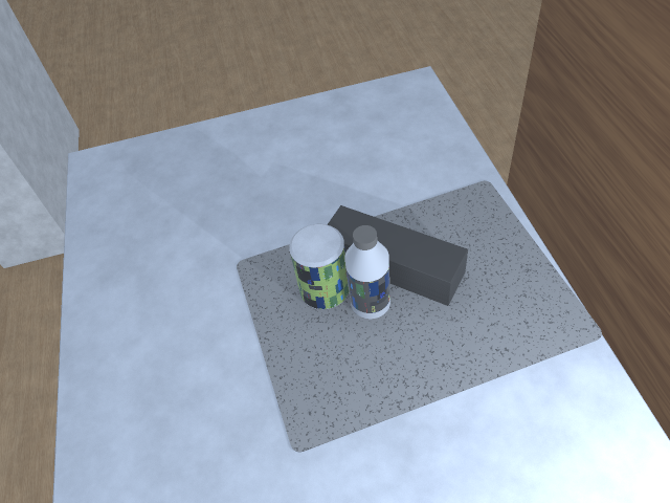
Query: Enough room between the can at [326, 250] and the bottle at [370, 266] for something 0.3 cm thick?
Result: Yep
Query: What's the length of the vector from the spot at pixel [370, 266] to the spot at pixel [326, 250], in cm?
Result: 6.7 cm
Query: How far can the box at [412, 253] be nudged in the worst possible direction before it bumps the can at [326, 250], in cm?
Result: 1.3 cm
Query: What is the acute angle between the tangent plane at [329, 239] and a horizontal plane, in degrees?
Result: 0°
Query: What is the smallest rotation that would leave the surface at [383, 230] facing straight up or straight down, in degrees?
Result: 0°
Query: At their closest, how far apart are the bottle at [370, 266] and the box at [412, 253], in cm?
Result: 1.1 cm
